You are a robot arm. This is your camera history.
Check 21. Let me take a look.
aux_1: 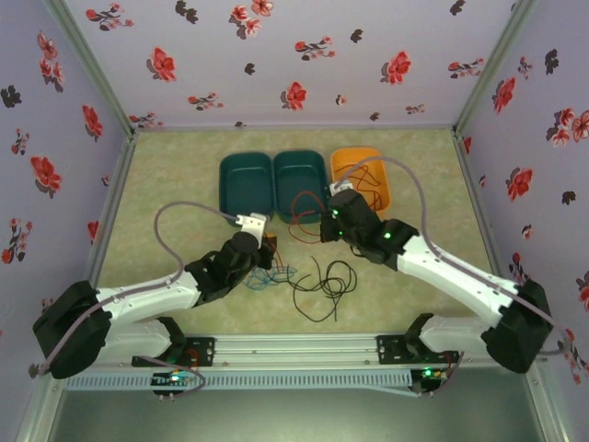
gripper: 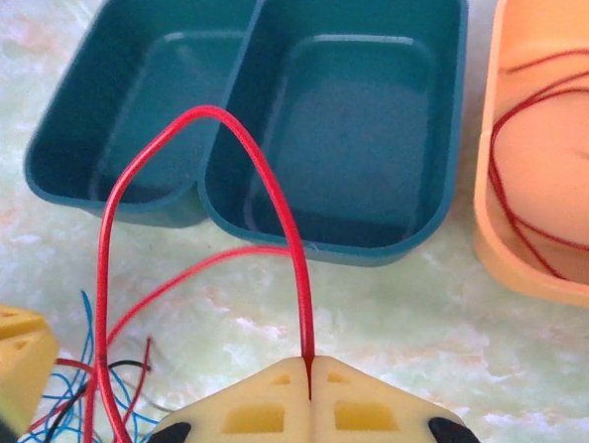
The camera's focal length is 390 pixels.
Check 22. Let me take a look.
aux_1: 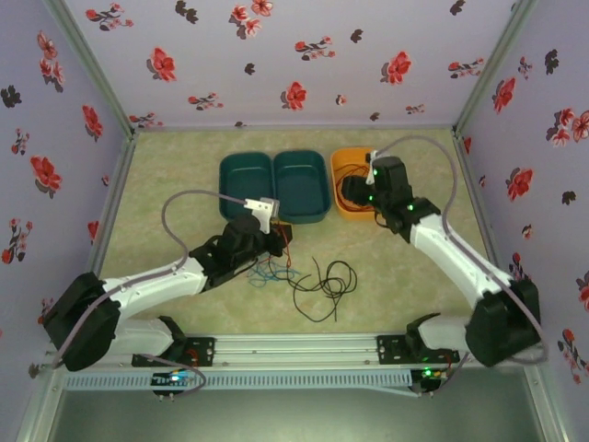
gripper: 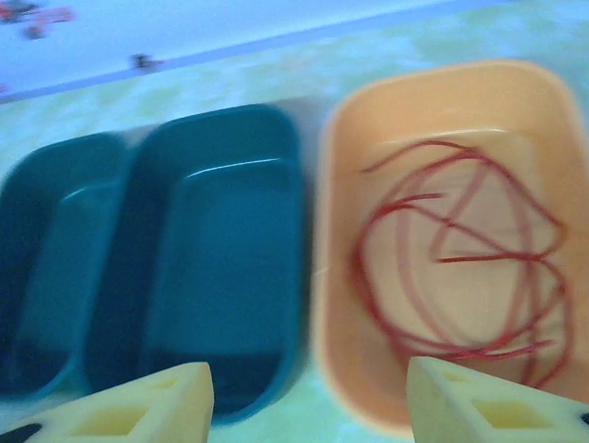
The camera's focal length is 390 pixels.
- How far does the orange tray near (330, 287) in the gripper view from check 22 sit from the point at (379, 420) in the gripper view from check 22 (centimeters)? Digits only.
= 8.1
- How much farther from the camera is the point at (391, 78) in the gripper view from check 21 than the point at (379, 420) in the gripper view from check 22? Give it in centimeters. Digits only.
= 14.2
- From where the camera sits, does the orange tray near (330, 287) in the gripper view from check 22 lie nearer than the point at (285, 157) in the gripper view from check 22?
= yes
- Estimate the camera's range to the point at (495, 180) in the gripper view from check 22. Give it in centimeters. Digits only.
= 29.5
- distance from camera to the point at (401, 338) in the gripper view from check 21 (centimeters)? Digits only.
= 26.0
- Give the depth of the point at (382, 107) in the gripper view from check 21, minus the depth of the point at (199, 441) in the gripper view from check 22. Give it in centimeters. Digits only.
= 24.6
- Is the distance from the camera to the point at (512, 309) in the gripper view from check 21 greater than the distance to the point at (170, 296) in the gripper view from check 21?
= no
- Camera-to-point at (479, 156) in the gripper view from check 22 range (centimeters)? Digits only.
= 30.4
